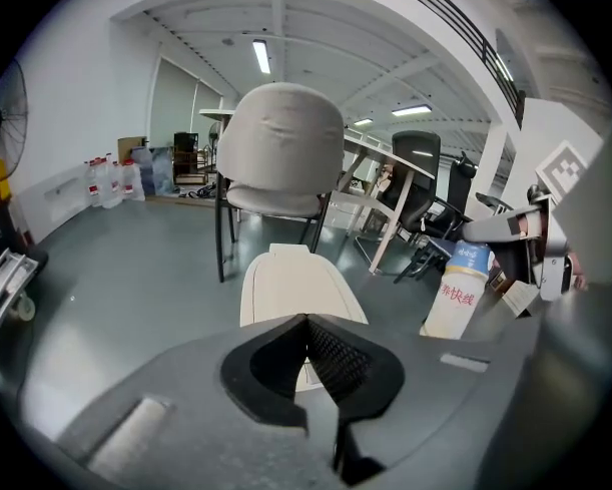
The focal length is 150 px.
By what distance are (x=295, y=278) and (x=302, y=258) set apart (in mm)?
76

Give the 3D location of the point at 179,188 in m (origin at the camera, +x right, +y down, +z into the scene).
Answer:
(-2.340, -1.028, 2.235)

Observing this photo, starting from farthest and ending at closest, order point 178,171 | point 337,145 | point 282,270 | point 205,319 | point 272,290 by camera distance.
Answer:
point 178,171
point 205,319
point 337,145
point 282,270
point 272,290

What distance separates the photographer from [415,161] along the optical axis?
79.4 cm

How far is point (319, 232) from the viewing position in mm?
715

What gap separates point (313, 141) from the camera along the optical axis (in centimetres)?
32.8

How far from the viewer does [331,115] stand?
0.286m

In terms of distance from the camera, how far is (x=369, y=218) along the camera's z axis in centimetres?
205.3

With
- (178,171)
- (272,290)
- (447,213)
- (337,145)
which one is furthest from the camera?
(178,171)

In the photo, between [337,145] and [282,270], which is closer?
[282,270]

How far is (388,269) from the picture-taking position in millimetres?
1150

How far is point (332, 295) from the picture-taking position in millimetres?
285

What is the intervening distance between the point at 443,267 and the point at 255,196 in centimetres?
172.3

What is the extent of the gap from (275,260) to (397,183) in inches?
46.55

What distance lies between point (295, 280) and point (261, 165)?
0.304 meters

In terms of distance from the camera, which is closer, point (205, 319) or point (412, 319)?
point (205, 319)

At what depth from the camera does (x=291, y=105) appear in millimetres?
253

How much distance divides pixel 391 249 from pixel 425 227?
26.65 inches

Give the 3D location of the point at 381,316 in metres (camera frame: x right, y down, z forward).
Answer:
(0.415, 0.397, 0.751)

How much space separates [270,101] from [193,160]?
381.0 cm

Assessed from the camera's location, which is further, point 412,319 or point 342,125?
point 412,319

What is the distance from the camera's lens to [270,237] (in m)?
1.149

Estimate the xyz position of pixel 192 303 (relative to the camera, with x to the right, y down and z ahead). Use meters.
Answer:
(-0.515, 0.268, 0.577)
